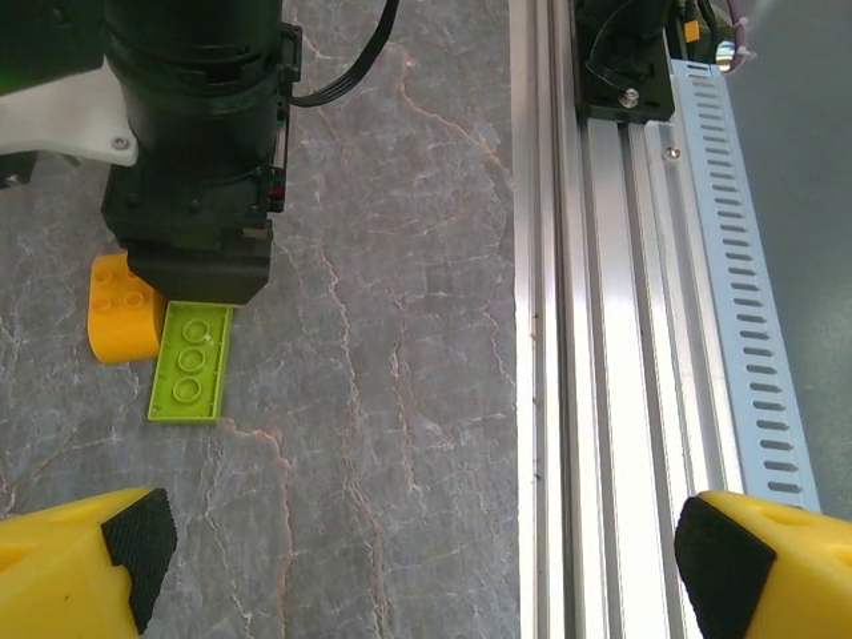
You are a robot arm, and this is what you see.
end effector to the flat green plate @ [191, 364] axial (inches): 6.3
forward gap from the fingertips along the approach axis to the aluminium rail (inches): 8.1
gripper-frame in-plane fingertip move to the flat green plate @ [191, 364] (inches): 4.8 left, 2.6 down
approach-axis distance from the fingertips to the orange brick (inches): 6.7
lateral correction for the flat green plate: left
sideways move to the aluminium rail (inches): 4.6 right
